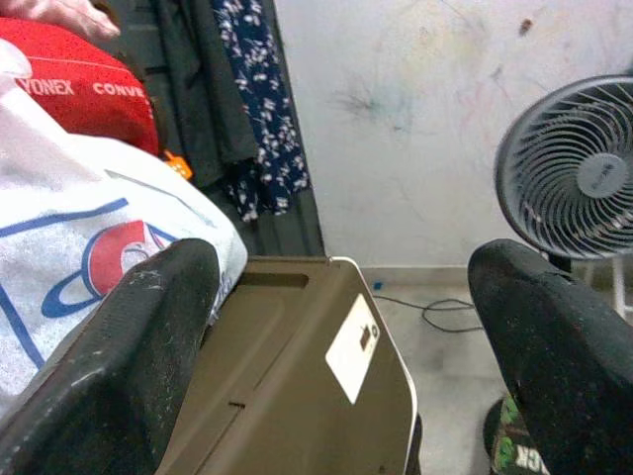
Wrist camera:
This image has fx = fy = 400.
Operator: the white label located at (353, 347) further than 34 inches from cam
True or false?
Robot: false
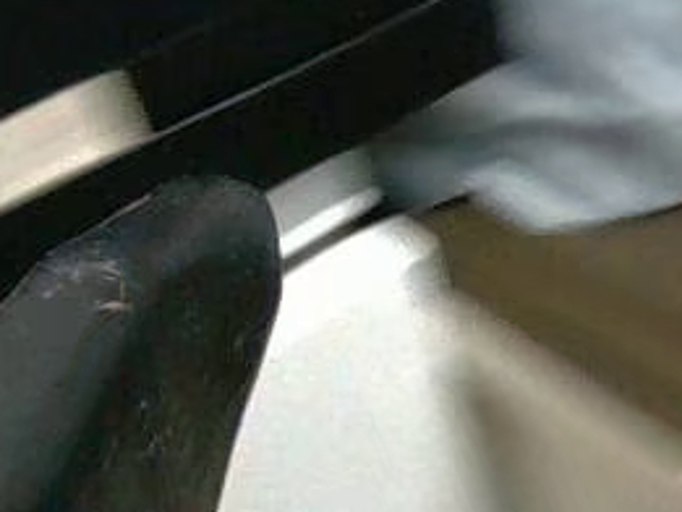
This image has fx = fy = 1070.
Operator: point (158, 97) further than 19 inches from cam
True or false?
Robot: false
